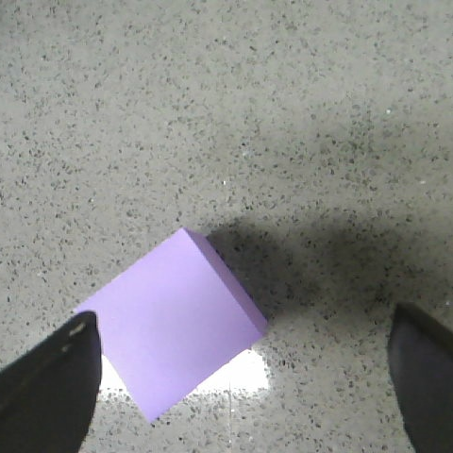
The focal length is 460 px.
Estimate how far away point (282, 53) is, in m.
0.274
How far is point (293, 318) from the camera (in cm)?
25.6
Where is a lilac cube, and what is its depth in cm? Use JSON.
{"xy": [176, 315], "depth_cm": 20.0}
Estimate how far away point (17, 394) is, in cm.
7.8
